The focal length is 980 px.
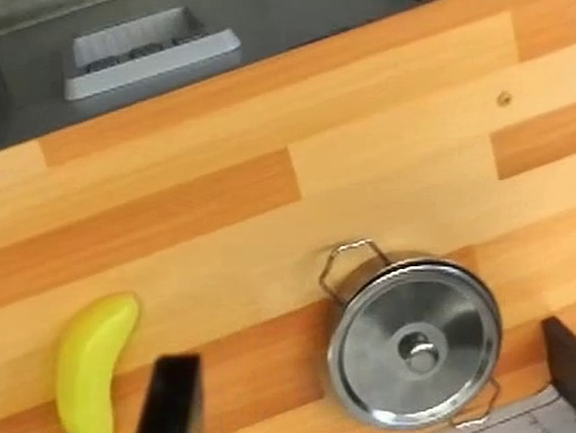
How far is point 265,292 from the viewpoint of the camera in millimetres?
530

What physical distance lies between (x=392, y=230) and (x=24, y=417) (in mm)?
221

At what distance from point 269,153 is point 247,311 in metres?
0.087

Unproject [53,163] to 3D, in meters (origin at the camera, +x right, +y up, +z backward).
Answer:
(-0.115, 0.026, -0.489)

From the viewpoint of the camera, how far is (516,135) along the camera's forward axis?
0.527 metres

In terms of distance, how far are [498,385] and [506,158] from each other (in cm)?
13.4

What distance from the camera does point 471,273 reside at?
0.509 metres

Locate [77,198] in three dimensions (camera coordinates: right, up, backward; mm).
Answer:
(-105, 9, -496)

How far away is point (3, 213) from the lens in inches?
19.34

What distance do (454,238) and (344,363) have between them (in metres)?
0.093

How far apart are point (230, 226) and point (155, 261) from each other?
1.70 inches

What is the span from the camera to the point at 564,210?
0.546 m

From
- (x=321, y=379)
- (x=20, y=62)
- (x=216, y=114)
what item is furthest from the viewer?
(x=20, y=62)

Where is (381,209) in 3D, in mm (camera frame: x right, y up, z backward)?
(50, 4, -527)

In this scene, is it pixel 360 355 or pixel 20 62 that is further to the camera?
pixel 20 62

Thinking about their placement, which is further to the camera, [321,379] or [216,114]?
[321,379]

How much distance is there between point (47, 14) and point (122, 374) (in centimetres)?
57.9

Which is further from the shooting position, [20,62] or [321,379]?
[20,62]

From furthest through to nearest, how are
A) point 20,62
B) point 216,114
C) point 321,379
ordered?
point 20,62, point 321,379, point 216,114

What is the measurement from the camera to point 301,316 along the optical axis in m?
0.538

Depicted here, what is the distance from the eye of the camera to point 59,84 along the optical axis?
64.0 centimetres

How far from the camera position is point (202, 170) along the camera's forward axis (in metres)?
0.504

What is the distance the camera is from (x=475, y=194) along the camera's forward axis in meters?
0.534
